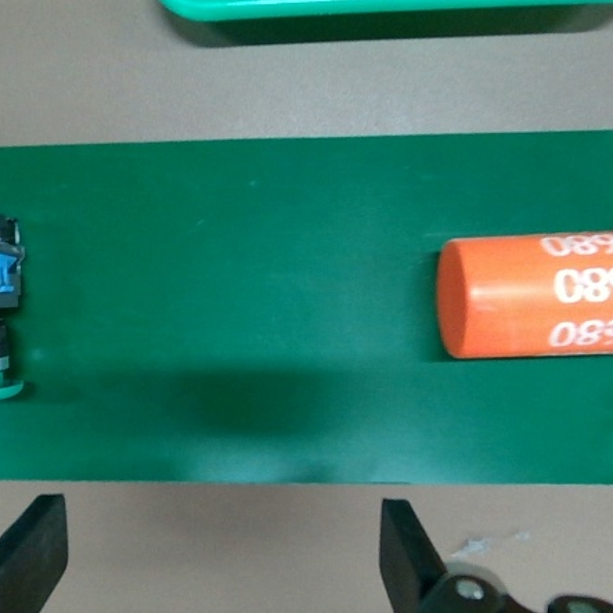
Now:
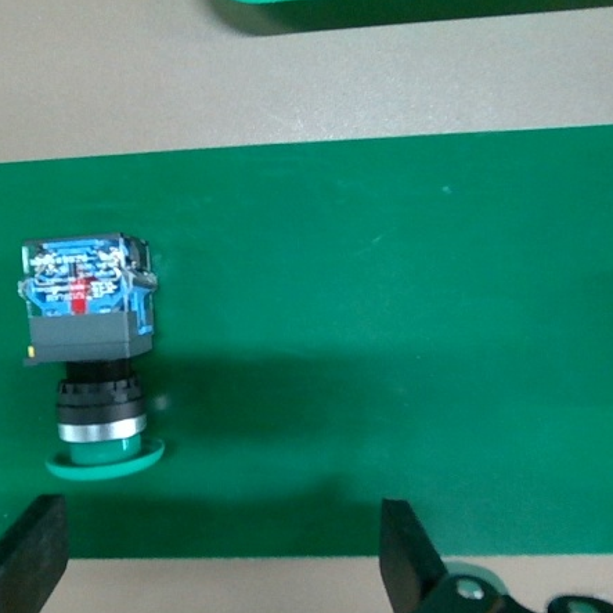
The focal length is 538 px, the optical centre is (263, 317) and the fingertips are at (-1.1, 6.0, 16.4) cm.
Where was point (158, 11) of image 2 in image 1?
[122, 24]
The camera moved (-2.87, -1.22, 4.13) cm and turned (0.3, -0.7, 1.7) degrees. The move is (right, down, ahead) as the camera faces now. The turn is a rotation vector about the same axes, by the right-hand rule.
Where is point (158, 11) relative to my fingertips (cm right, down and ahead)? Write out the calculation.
Same point in image 1: (122, 24)
Lens distortion: small
With the camera's turn undone = (122, 24) rotated by (-0.3, 0.7, -1.7) degrees = (121, 33)
Parallax in x = 121 - 158 = -37 px
Pixels from centre = 121 - 263 = -142 px
Depth = (focal length × move right - pixels from centre × move ahead) / parallax = (538 × (-2.87) - (-142) × 4.13) / (-37) = (-1544.06 - (-586.46)) / (-37) = -957.6 / (-37) = 25.9 cm
Right of the camera ≈ -5.1 cm
Down from the camera ≈ -15.0 cm
From the fingertips = (right, down, depth) - fingertips = (-5.1, -15.0, 25.9) - (-1.1, 6.0, 16.4) = (-4.0, -21.0, 9.5) cm
If I closed now, would that point be between the fingertips? no
